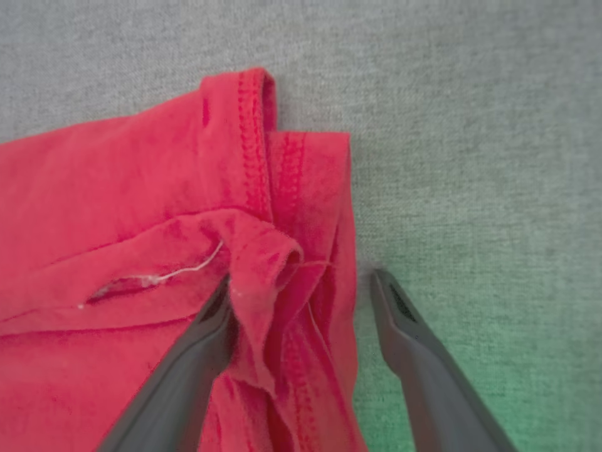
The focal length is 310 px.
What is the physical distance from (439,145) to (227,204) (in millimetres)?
64

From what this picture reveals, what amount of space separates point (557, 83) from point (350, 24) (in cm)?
6.3

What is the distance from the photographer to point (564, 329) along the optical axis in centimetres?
8.0

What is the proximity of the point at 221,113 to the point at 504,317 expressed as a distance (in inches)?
3.83

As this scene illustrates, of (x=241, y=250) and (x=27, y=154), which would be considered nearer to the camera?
(x=241, y=250)

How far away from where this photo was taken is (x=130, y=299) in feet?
0.327

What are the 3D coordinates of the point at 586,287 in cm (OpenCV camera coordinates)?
(7.5, 1.6, 7.9)

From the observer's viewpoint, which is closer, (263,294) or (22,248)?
(263,294)

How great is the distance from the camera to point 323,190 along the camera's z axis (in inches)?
3.43

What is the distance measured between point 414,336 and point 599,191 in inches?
2.50

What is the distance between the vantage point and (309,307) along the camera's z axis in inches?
3.45

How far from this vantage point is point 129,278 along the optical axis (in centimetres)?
9.9

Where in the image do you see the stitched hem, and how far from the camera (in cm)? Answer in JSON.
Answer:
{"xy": [254, 125], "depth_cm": 8.7}

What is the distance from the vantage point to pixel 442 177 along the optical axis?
0.089 meters

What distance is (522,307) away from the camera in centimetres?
8.3

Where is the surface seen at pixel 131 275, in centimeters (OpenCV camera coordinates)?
(-5.4, 1.6, 9.7)

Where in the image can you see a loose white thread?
[198, 267]

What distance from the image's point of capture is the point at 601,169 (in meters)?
0.080
